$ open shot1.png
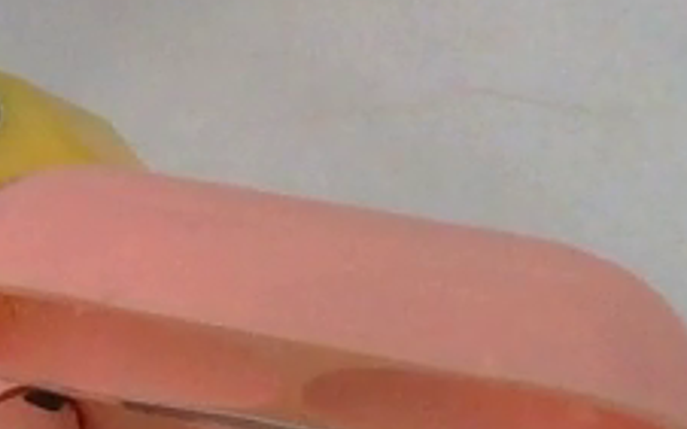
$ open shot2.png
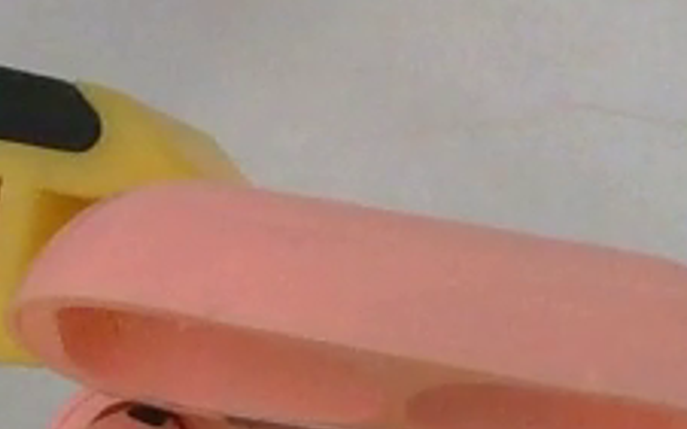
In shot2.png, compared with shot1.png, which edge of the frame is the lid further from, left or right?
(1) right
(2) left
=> 2
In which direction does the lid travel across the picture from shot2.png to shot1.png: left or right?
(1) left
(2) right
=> 1
